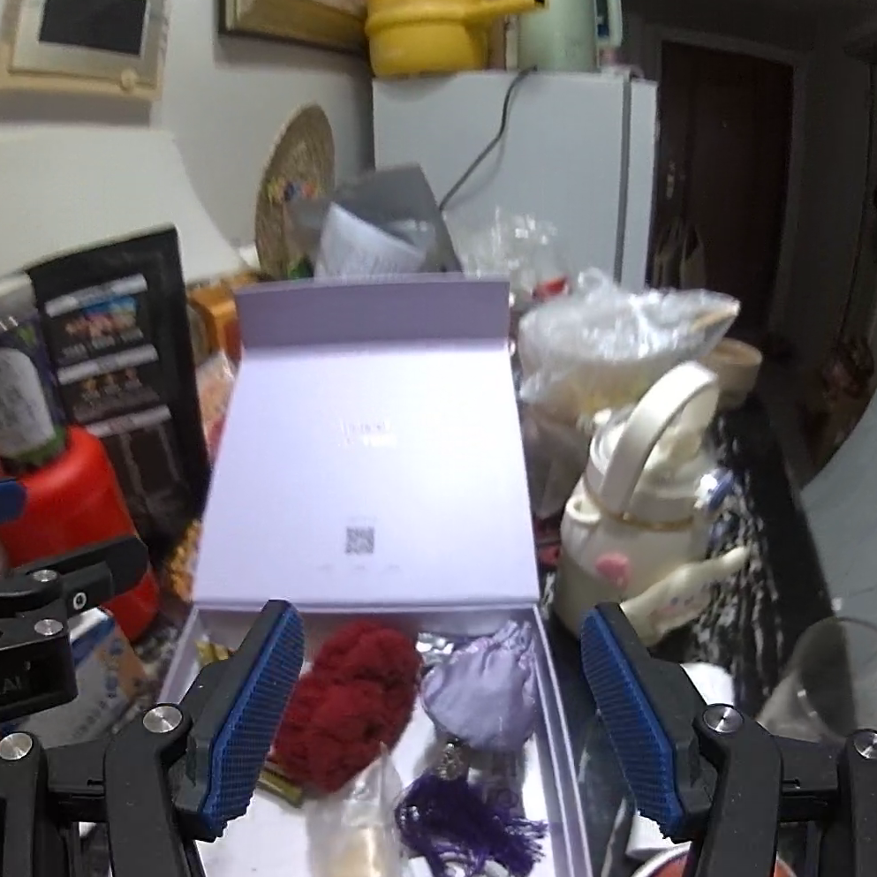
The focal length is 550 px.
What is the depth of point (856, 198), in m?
1.99
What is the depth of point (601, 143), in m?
0.78
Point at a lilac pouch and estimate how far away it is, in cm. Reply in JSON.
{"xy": [480, 696], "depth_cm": 25.5}
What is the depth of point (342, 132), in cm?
91.5
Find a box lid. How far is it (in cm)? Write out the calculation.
Pixel: (367, 472)
Edge pixels: (220, 450), (521, 440)
Apparent size = sqrt((521 - 220)^2 + (450 - 440)^2) = 301 px
Real size ≈ 22.2 cm
Depth = focal length * real size / apparent size = 550 * 22.2 / 301 = 40.6 cm
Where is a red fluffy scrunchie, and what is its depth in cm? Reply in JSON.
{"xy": [348, 708], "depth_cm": 26.1}
